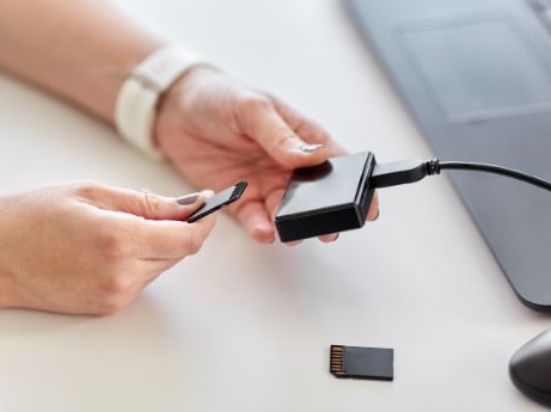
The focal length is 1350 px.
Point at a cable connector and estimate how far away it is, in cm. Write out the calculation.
Position in the image: (403, 172)
Opposite edges: (371, 179), (440, 166)
Size in pixels = √((440 - 371)² + (179 - 166)²) = 70 px
True size ≈ 3.2 cm
Depth = focal length · true size / size in pixels = 1350 · 3.2 / 70 = 61.7 cm
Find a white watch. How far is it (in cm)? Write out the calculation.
Position in the image: (150, 93)
Opposite edges: (126, 139), (176, 45)
Size in pixels = √((176 - 126)² + (139 - 45)²) = 106 px
True size ≈ 5.6 cm
Depth = focal length · true size / size in pixels = 1350 · 5.6 / 106 = 71.3 cm
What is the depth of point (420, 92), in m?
0.719
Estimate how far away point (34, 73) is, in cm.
75.6
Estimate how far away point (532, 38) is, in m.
0.741
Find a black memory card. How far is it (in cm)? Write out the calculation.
Position in the image: (219, 201)
Opposite edges: (188, 221), (246, 183)
Size in pixels = √((246 - 188)² + (221 - 183)²) = 69 px
True size ≈ 3.2 cm
Depth = focal length · true size / size in pixels = 1350 · 3.2 / 69 = 62.6 cm
